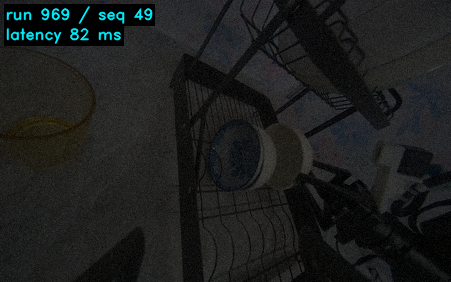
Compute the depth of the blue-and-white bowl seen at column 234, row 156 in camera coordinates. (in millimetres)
318 mm
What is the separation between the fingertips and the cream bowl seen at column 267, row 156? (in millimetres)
166 mm
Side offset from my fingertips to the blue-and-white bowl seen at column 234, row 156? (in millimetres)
28 mm to the right
